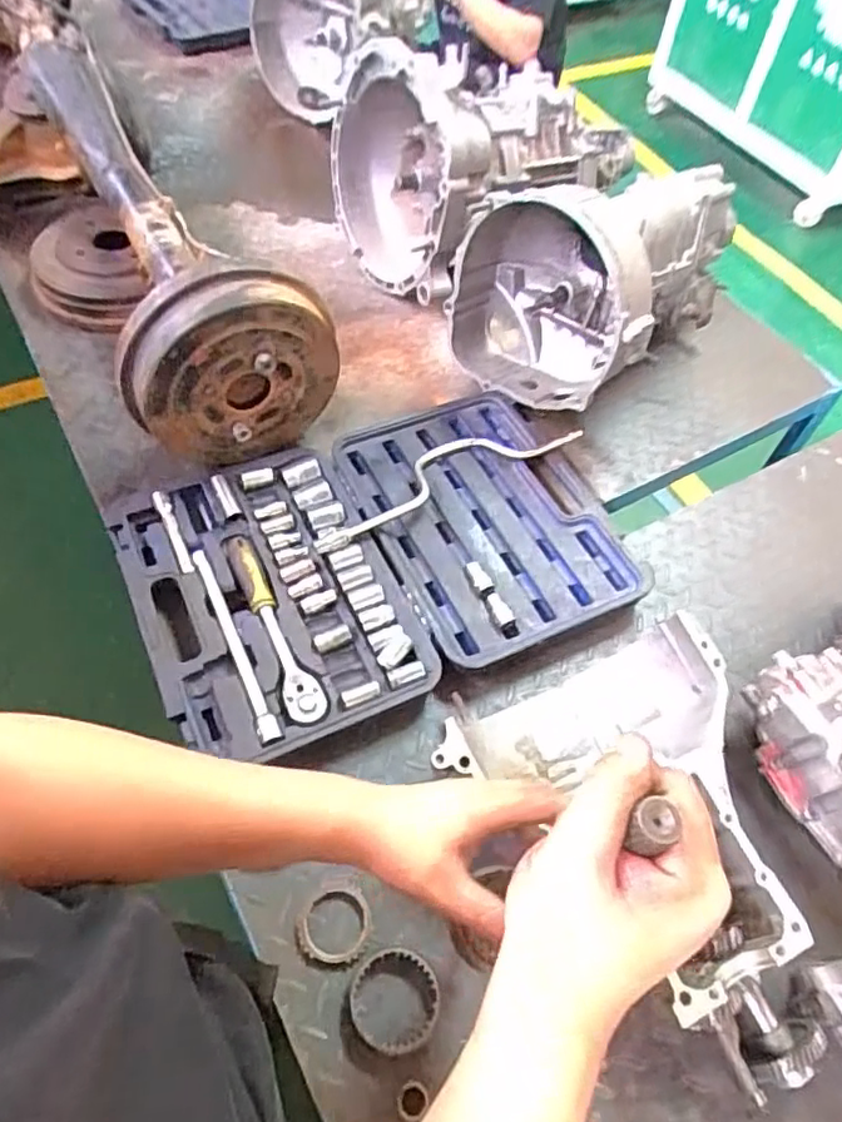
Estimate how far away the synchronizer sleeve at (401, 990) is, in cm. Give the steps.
Endpoints: (393, 947), (393, 1059)
Physical size ≈ 9.8 cm
Apparent size = 1059 - 947 = 112 px
Focal length ≈ 720 px
Depth = focal length × physical size / apparent size = 720 × 9.8 / 112 = 63.0 cm
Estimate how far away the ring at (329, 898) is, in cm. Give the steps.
Endpoints: (336, 883), (336, 968)
Physical size ≈ 7.8 cm
Apparent size = 968 - 883 = 85 px
Depth = focal length × physical size / apparent size = 720 × 7.8 / 85 = 66.1 cm
